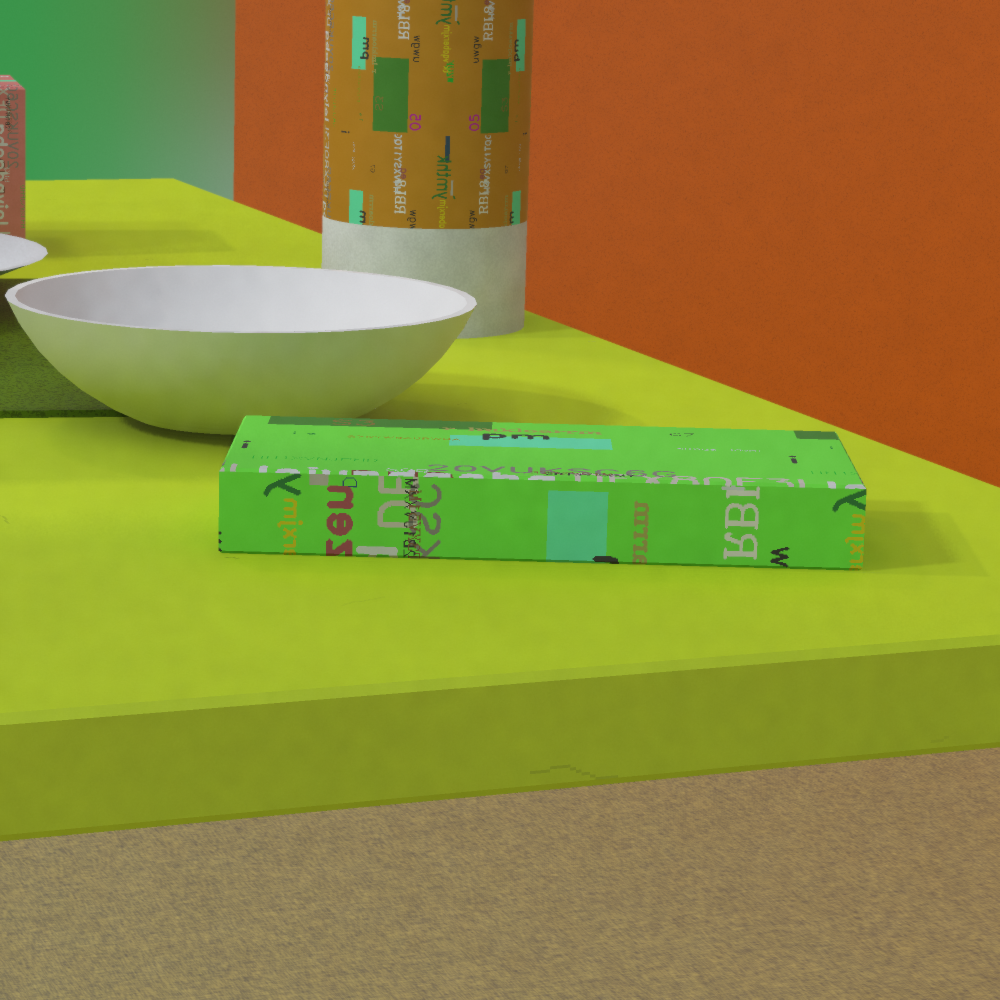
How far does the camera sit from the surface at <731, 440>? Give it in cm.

86.9 centimetres.

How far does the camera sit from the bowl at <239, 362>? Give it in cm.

92.5 centimetres.

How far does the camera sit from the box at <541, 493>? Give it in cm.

81.4 centimetres.

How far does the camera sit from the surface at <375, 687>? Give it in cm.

69.7 centimetres.

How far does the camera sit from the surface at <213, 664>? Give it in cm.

71.0 centimetres.

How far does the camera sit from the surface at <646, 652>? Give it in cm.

73.1 centimetres.

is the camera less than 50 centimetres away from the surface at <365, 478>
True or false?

False.

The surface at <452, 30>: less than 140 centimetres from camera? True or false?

True.

